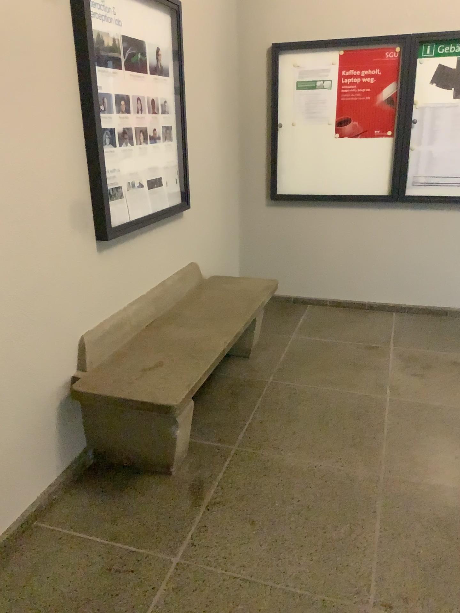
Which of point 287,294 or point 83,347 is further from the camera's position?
point 287,294

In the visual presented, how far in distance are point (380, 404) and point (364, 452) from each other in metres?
0.46

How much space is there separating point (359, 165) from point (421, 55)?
82 centimetres

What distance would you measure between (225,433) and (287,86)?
8.64ft

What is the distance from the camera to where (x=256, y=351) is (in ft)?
11.3

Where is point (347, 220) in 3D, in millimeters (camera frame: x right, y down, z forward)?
(932, -626, 4008)

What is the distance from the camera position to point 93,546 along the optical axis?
189 cm

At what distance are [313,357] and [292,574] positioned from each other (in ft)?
5.74

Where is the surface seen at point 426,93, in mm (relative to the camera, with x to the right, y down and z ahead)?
(1373, -1436, 3539)

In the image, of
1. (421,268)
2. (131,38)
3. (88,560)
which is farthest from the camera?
(421,268)

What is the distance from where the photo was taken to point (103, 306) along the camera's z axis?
2.46 m

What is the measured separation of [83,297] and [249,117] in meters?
2.37

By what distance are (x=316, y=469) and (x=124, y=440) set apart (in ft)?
2.86

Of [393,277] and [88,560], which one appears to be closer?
[88,560]

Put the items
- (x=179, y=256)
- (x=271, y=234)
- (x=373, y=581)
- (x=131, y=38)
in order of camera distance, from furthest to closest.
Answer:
1. (x=271, y=234)
2. (x=179, y=256)
3. (x=131, y=38)
4. (x=373, y=581)

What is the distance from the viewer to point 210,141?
360 cm

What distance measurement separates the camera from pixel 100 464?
7.68 ft

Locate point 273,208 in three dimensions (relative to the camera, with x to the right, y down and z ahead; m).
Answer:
(0.36, -0.75, 4.15)

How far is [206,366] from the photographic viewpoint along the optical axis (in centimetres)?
231

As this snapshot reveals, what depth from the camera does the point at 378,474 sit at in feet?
7.32

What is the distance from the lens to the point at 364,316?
402cm

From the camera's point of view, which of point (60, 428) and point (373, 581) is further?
point (60, 428)

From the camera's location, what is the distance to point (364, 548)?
6.05 feet
